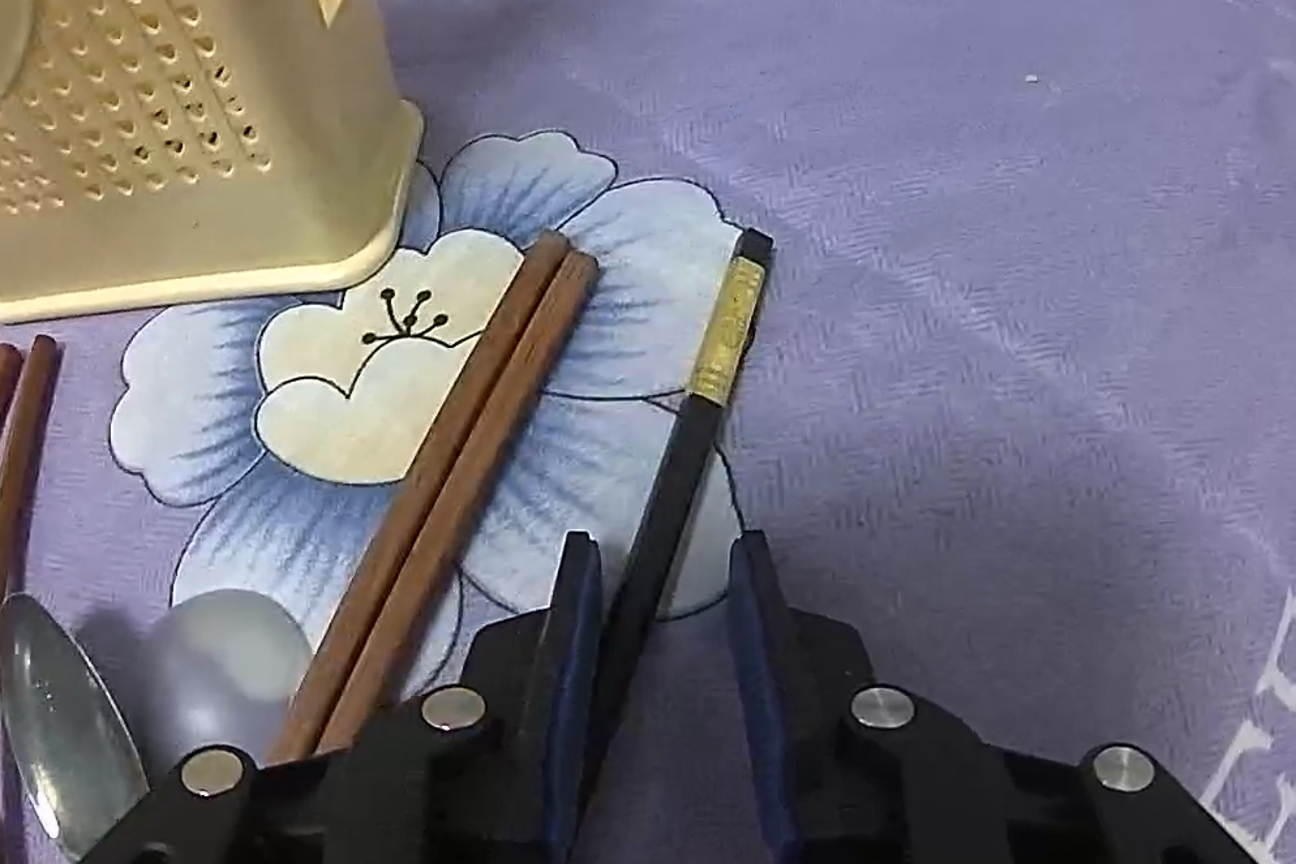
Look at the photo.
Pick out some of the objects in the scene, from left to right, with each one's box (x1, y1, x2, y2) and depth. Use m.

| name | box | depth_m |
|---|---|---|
| metal spoon | [125, 588, 313, 782] | 0.121 |
| brown wooden chopstick | [317, 250, 600, 753] | 0.126 |

